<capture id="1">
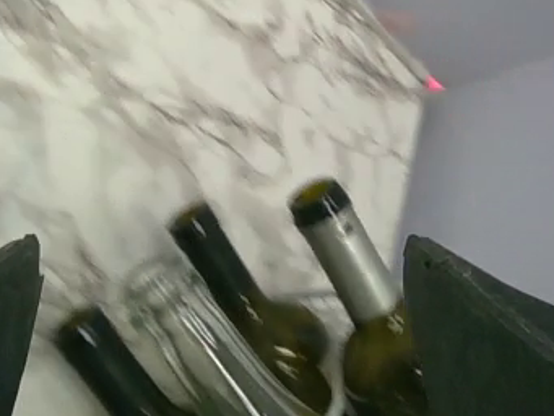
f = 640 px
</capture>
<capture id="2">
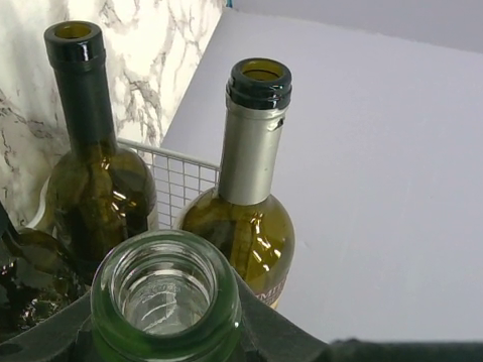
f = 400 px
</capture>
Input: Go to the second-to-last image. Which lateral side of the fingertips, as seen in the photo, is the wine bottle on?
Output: right
